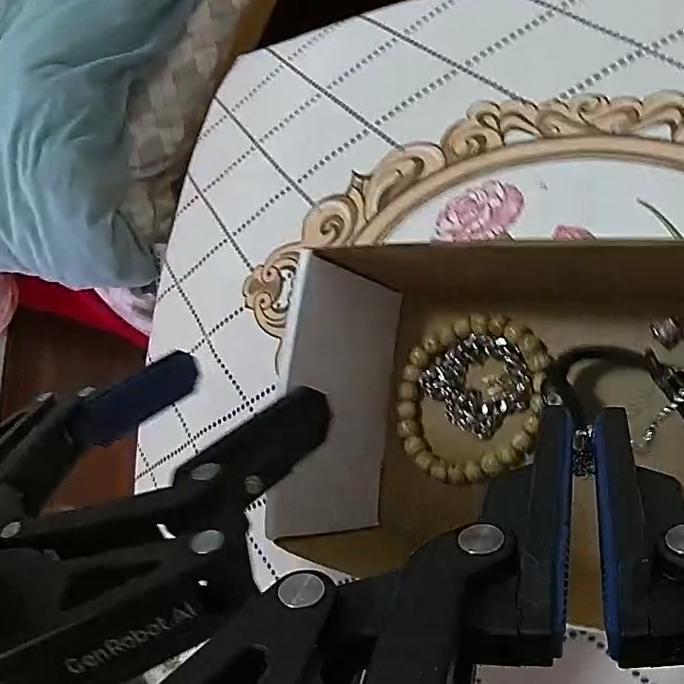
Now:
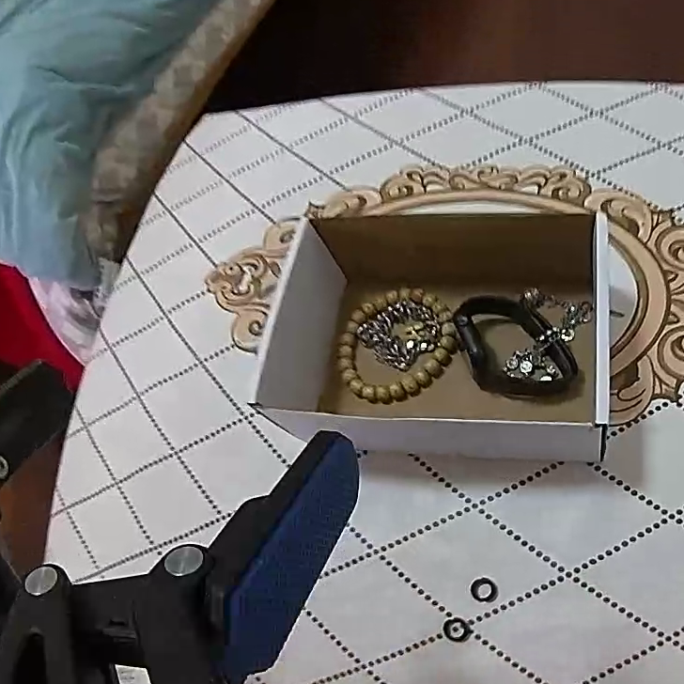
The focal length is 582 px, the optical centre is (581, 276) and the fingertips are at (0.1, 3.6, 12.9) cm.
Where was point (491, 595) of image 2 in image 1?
out of view
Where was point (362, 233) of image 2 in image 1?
[405, 259]
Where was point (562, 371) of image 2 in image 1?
out of view
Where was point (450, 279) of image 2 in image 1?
[546, 296]
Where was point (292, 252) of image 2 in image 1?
[300, 292]
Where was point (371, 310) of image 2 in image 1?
[435, 348]
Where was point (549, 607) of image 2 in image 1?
out of view
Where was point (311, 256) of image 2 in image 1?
[331, 294]
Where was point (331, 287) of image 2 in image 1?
[374, 321]
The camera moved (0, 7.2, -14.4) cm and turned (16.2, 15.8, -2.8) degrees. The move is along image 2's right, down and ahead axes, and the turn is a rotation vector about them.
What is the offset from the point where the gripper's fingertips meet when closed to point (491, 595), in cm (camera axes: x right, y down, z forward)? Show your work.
Match in image 1: out of view, so can't triangulate
Estimated depth ≈ 26.8 cm
Right of the camera ≈ -4.7 cm
Down from the camera ≈ 16.6 cm
From the fingertips = (right, down, depth) - fingertips = (-4.7, 16.6, 26.8) - (0.1, 3.6, 12.9) = (-4.8, 13.0, 13.9) cm
Between the fingers? no
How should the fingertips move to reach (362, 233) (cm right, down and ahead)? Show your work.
Match in image 1: (405, 259)
Lens distortion: small
Without the rotation = (405, 259) rotated by (-16.2, -15.8, 2.8) degrees = (195, 423)
Shift in y = 423 - 233 = 190 px
Pixels from centre = 423 - 276 = 147 px
Depth = (focal length × move down - pixels from centre × move ahead) / shift = (582 × 7.2 - 147 × (-14.4)) / 190 = (4190.4 - (-2116.8)) / 190 = 6307.2 / 190 = 33.2 cm
Right of the camera ≈ -13.2 cm
Down from the camera ≈ -2.6 cm
From the fingertips = (right, down, depth) - fingertips = (-13.2, -2.6, 33.2) - (0.1, 3.6, 12.9) = (-13.3, -6.2, 20.3) cm
Between the fingers? no
